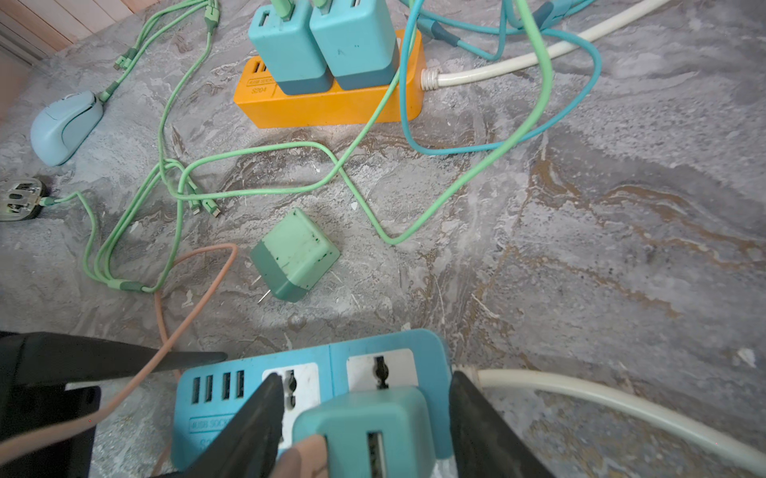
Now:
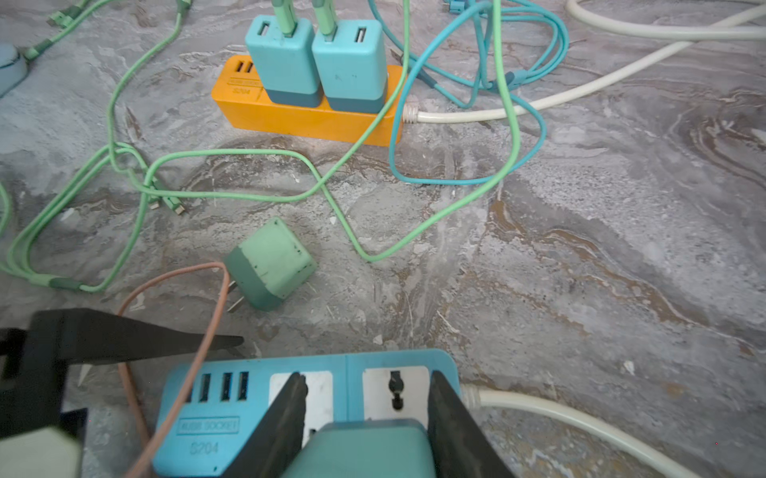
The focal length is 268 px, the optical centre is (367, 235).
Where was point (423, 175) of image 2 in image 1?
[448, 145]
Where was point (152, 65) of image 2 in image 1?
[190, 85]
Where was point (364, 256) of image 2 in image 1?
[387, 240]
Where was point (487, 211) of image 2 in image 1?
[529, 174]
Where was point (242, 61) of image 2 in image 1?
[258, 61]
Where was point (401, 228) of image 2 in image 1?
[427, 206]
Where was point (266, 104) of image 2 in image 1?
[281, 97]
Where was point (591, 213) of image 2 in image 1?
[676, 159]
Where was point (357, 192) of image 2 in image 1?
[378, 174]
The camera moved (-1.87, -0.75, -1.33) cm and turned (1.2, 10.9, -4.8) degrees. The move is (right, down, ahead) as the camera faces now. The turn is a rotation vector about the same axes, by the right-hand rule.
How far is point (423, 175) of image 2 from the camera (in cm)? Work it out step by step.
In image 1: (448, 145)
Lens distortion: small
Without the rotation = (448, 145) rotated by (-1.2, -10.9, 4.8) degrees = (401, 159)
Shift in x = 401 - 423 = -22 px
Pixels from centre = 401 - 367 = 34 px
Depth = (focal length × move right - pixels from centre × move ahead) / shift = (268 × (-1.87) - 34 × (-1.33)) / (-22) = (-501.16 - (-45.22)) / (-22) = -455.94 / (-22) = 20.7 cm
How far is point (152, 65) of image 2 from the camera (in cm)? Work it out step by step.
In image 1: (190, 85)
Lens distortion: small, but non-square pixels can throw off triangulation
Depth by eye ≈ 29.5 cm
